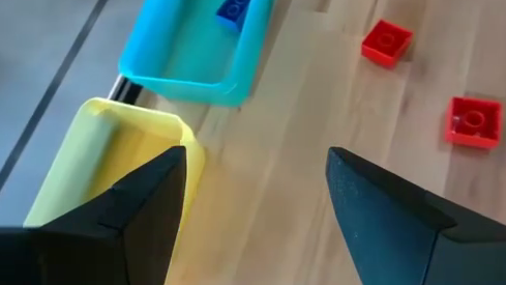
<question>If the centre marker had to be moved to sit on the red block seen at 474,114, should the marker go left or right?</question>
<answer>right</answer>
<question>A horizontal scan of the image sees the red block seen at 474,114 before the blue brick seen at 231,13. At which edge, left or right, does the scan finish?</question>
<answer>left</answer>
<question>Would the red block seen at 474,114 have a bigger row number than the blue brick seen at 231,13 in an image array where row 0 is the top?</question>
<answer>yes</answer>
<question>To drag the yellow bin seen at 120,134 away from the centre of the photo, which way should it be pulled, right or left?</question>
<answer>left</answer>
<question>If you set aside whichever of the red block seen at 474,114 and the blue brick seen at 231,13 is farther from the camera, is the blue brick seen at 231,13 what remains?</question>
<answer>no</answer>
<question>Which side of the photo, bottom or top, should a crop start from so that the red block seen at 474,114 disappears before the blue brick seen at 231,13?</question>
<answer>bottom</answer>
